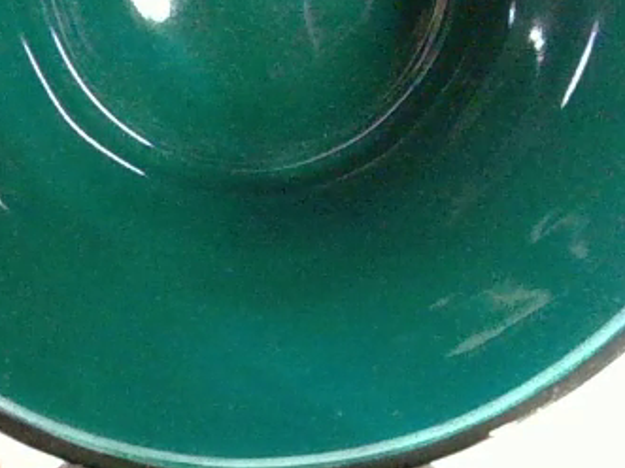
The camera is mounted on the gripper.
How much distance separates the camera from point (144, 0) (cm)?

Approximately 14.7 centimetres

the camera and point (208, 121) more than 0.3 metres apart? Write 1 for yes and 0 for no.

0

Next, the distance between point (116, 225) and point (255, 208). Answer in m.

Approximately 0.028 metres

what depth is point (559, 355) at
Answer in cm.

Approximately 8.1 centimetres

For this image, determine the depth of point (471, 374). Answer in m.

Approximately 0.085 metres

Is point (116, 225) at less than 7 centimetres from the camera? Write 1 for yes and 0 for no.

0

